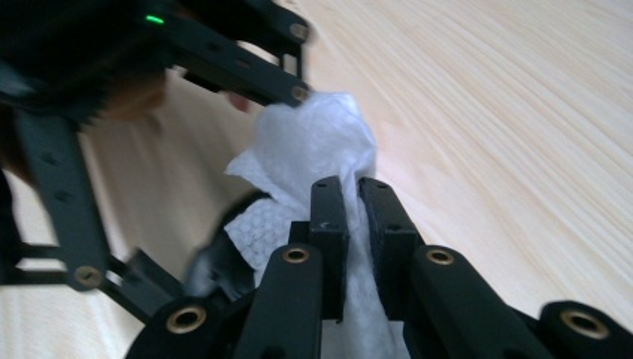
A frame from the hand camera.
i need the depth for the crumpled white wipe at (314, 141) 9.2 cm
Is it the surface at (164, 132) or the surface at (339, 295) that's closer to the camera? the surface at (339, 295)
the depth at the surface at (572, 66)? 23.5 cm
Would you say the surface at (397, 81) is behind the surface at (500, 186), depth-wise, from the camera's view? yep
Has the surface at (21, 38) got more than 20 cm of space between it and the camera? nope
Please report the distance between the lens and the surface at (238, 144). 17.6 cm
